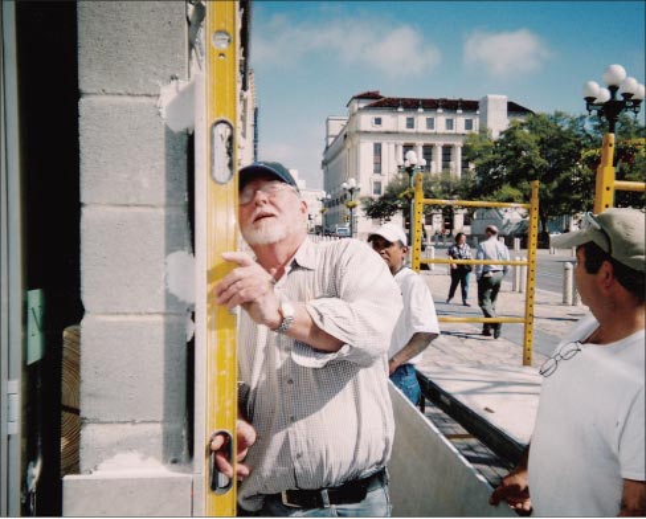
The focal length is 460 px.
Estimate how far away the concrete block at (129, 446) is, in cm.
134.6
